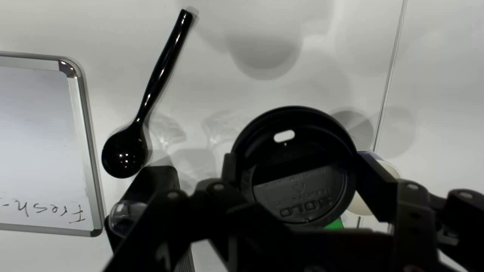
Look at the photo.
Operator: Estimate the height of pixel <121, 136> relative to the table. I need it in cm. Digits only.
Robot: 1.8
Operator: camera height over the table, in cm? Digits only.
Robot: 35.8
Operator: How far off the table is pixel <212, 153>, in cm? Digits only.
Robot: 0.0
